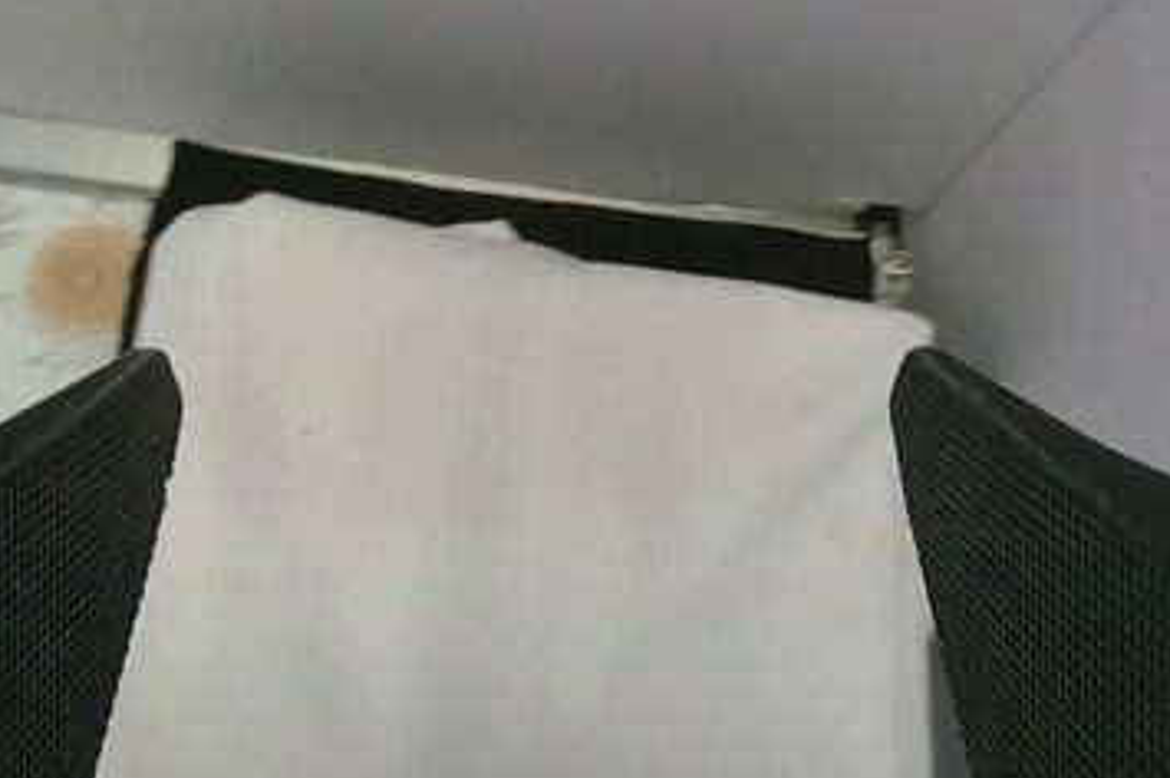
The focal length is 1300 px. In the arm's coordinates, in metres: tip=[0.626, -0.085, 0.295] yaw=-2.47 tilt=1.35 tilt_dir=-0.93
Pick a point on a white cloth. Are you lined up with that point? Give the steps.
White cloth: at (525, 684)
Where the gripper would land if lowered vertically: (420, 648)
Offset right in the image ≈ 0.027 m
Offset up in the image ≈ -0.008 m
Image right, in the arm's axes = (cos(yaw), sin(yaw)) = (cos(-2.47), sin(-2.47)) = (-0.783, -0.622)
Image up, in the arm's axes = (-sin(yaw), cos(yaw)) = (0.622, -0.783)
Move = offset right * image right + offset up * image up = 0.027 * (-0.783, -0.622) + (-0.008) * (0.622, -0.783) = (-0.026, -0.011) m
Target = tip + move = (0.626, -0.085) + (-0.026, -0.011) = (0.600, -0.096) m
Distance to move = sqrt((-0.026)^2 + (-0.011)^2) = 0.028 m
Lined up (within 0.02 m)? 0.028 >= 0.02, so no
